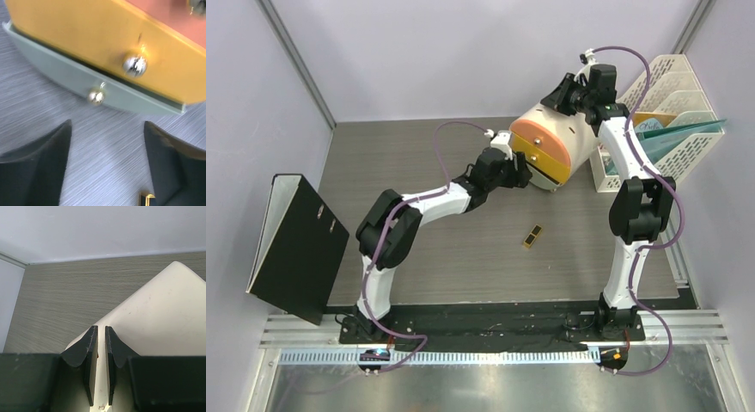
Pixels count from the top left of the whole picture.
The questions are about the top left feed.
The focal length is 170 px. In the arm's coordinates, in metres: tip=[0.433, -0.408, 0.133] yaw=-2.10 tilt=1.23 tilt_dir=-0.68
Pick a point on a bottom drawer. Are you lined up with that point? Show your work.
Bottom drawer: pixel (61, 73)
Spot straight below the gripper: (79, 138)
Error right in the picture ≈ -0.040 m
Error up in the picture ≈ 0.068 m
Picture right, in the arm's axes = (cos(yaw), sin(yaw)) = (cos(-2.10), sin(-2.10)) = (-0.505, -0.863)
Picture up, in the arm's axes = (-sin(yaw), cos(yaw)) = (0.863, -0.505)
Move = error right · picture right + error up · picture up = -0.040 · (-0.505, -0.863) + 0.068 · (0.863, -0.505) = (0.079, 0.000) m
Target = tip + move = (0.433, -0.408) + (0.079, 0.000) = (0.512, -0.408) m
Length of the move = √(0.079² + 0.000²) = 0.079 m
Lined up (within 0.02 m)? 0.079 ≥ 0.02, so no
